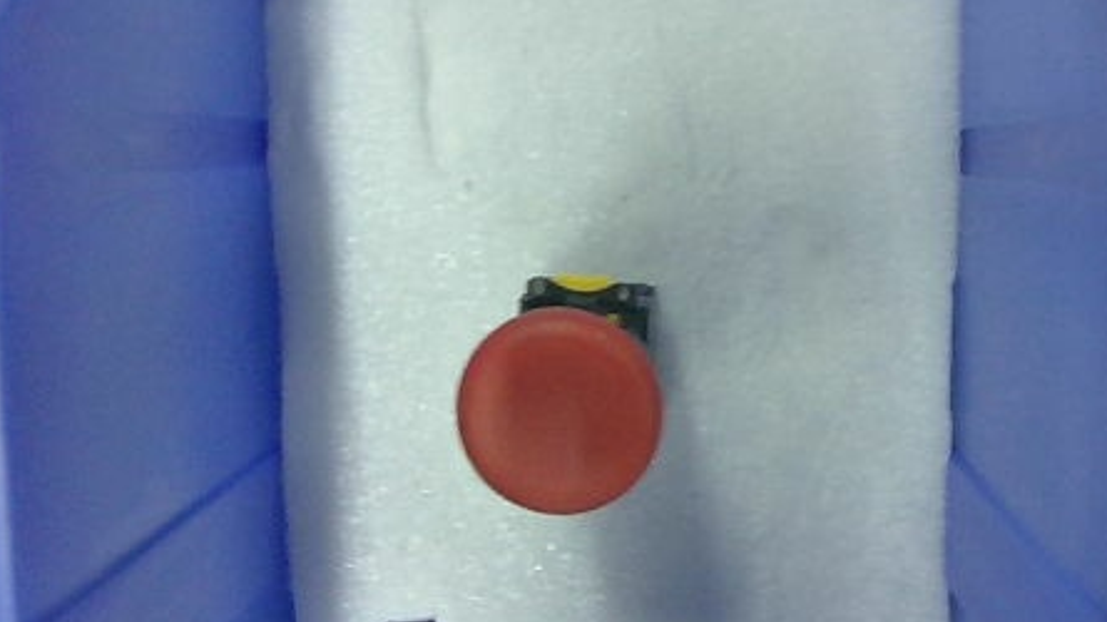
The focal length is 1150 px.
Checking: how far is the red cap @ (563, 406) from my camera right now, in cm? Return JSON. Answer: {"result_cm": 20.7}
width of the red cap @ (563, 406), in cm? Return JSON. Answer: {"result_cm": 3.7}
